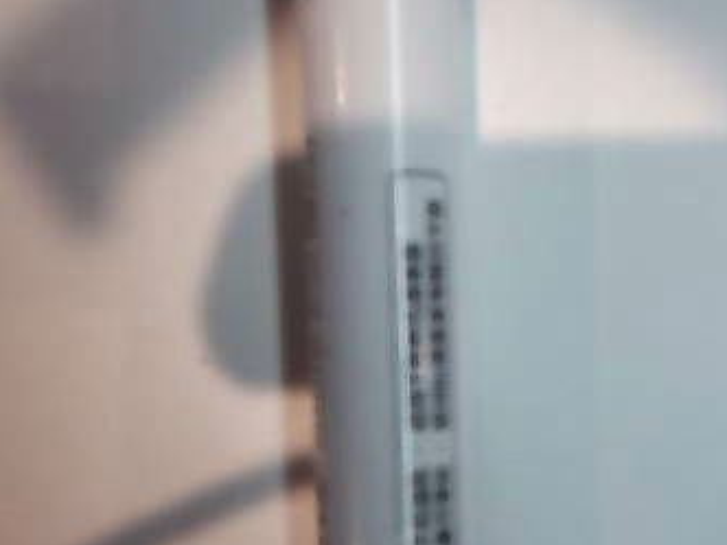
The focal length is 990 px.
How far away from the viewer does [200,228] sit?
10.1 cm

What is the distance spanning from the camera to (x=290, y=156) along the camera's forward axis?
0.100 meters

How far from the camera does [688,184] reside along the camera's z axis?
9.7 centimetres

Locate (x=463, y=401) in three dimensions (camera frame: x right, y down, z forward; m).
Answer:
(0.009, 0.012, 0.091)

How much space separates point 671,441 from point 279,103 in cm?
5.1

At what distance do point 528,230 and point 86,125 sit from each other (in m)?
0.044

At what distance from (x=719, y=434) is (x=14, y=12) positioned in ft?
0.265

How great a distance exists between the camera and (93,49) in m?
0.103

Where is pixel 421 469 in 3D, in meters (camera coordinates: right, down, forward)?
(0.005, 0.018, 0.088)

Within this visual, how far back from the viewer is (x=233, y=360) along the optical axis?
0.100 meters

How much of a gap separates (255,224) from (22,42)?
28 millimetres

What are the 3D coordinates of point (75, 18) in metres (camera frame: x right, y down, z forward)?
(-0.027, -0.024, 0.104)

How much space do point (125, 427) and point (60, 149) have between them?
0.091 ft

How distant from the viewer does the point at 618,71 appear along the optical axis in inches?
3.88

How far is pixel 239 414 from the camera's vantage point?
0.100m

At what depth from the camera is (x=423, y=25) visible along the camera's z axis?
0.297 ft

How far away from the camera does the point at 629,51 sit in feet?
0.323
